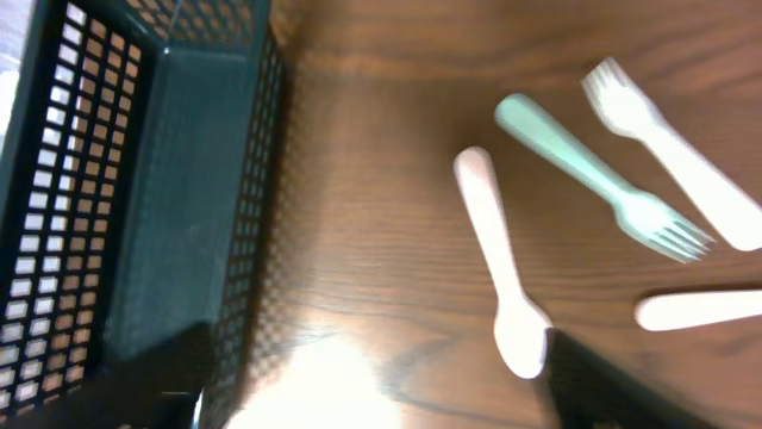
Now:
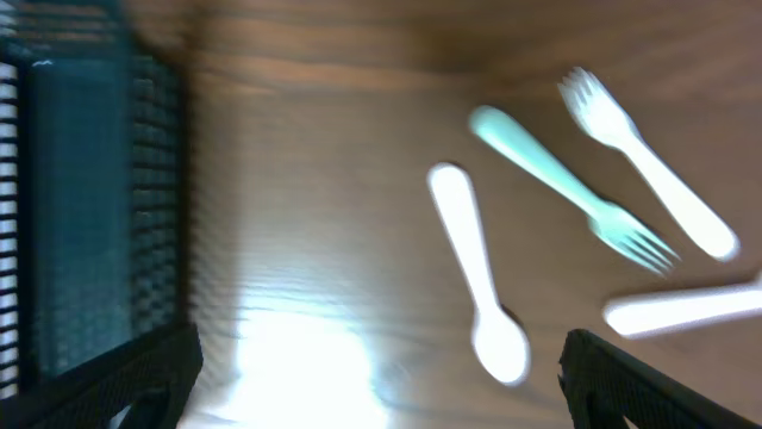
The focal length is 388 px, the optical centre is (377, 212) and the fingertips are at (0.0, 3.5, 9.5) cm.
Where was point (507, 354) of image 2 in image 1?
[529, 347]
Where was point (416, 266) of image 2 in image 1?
[438, 250]
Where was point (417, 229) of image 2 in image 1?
[441, 212]
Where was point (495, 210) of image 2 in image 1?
[518, 196]
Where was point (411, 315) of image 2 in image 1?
[431, 301]
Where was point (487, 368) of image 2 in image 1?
[506, 362]
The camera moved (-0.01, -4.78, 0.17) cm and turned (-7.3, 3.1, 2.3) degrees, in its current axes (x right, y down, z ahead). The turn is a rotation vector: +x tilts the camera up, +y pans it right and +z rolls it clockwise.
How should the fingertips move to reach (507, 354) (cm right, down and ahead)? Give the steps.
Match in image 1: (529, 347)
Lens distortion: small
Without the rotation = (529, 347) rotated by (7.3, -3.1, -2.3) degrees = (505, 286)
Disparity in y = 286 - 354 = -68 px
Pixels from centre = 286 - 212 = 74 px
Depth = (focal length × move down - pixels from centre × move ahead) / disparity = (388 × (-4.78) - 74 × 0.17) / (-68) = (-1854.64 - 12.58) / (-68) = -1867.22 / (-68) = 27.5 cm
Right of the camera = (x - centre x) × depth / focal length = (507 - 377) × 27.5 / 388 = 9.2 cm
Down from the camera = (y - centre y) × depth / focal length = (354 - 212) × 27.5 / 388 = 10.1 cm
Offset = (right, down, depth) - fingertips = (9.2, 10.1, 27.5) - (0.0, 3.5, 9.5) = (9.2, 6.6, 18.0) cm
Would the fingertips close on that exact spot? no
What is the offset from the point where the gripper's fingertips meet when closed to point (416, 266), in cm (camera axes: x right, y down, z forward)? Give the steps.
Match in image 1: (438, 250)
Lens distortion: small
Without the rotation = (438, 250) rotated by (7.3, -3.1, -2.3) degrees = (417, 198)
Disparity in y = 198 - 266 = -68 px
Pixels from centre = 198 - 212 = -14 px
Depth = (focal length × move down - pixels from centre × move ahead) / disparity = (388 × (-4.78) - (-14) × 0.17) / (-68) = (-1854.64 - (-2.38)) / (-68) = -1852.26 / (-68) = 27.2 cm
Right of the camera = (x - centre x) × depth / focal length = (416 - 377) × 27.2 / 388 = 2.7 cm
Down from the camera = (y - centre y) × depth / focal length = (266 - 212) × 27.2 / 388 = 3.8 cm
Offset = (right, down, depth) - fingertips = (2.7, 3.8, 27.2) - (0.0, 3.5, 9.5) = (2.7, 0.3, 17.7) cm
Would the fingertips close on that exact spot? no
